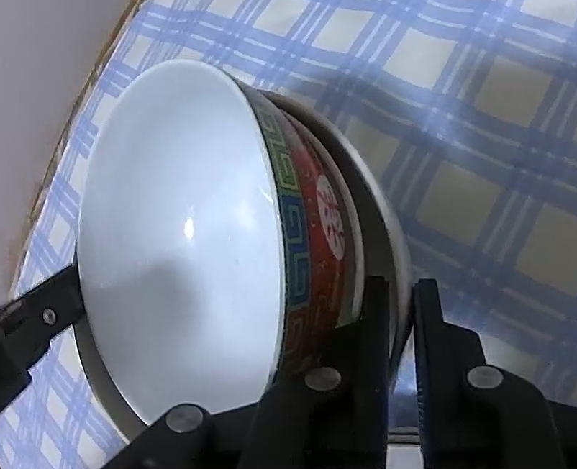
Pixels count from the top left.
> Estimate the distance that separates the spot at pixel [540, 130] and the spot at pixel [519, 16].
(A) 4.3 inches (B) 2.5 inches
B
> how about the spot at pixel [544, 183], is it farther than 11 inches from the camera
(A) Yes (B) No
B
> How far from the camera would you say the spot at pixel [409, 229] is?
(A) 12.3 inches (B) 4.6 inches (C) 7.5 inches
C
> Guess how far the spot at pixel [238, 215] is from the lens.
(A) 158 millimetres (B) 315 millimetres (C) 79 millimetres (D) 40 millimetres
A
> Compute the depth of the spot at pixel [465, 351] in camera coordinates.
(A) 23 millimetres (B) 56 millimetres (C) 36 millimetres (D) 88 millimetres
D
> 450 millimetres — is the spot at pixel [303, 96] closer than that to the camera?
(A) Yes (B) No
A
